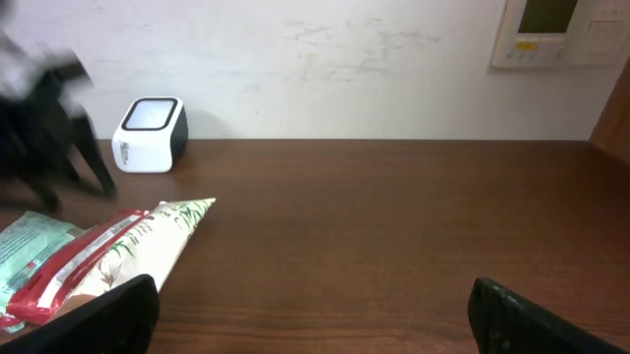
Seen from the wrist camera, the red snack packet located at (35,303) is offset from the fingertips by 23.4 centimeters left.
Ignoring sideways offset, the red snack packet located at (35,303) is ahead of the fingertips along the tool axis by 12.5 centimeters.
